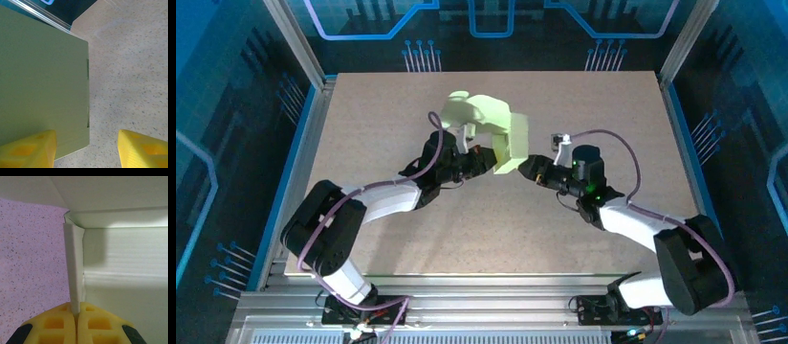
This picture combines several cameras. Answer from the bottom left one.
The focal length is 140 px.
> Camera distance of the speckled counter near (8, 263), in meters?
0.207 m
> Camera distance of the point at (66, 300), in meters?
0.303 m
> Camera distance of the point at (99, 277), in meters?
0.106 m
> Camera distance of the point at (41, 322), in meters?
0.064 m
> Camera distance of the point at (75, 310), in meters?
0.075 m
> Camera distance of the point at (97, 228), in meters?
0.102 m
